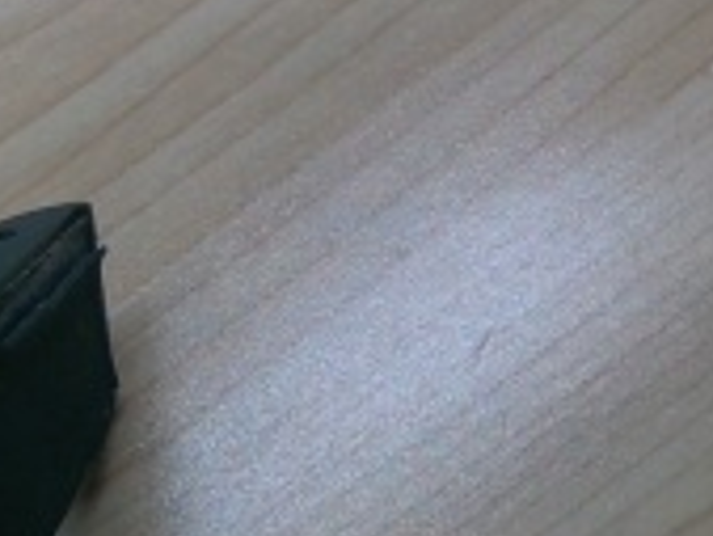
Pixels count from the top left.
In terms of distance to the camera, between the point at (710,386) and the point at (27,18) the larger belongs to the point at (27,18).
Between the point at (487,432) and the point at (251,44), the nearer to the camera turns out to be the point at (487,432).
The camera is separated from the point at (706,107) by 11.8 centimeters.
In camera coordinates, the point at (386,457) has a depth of 10.0 centimeters.
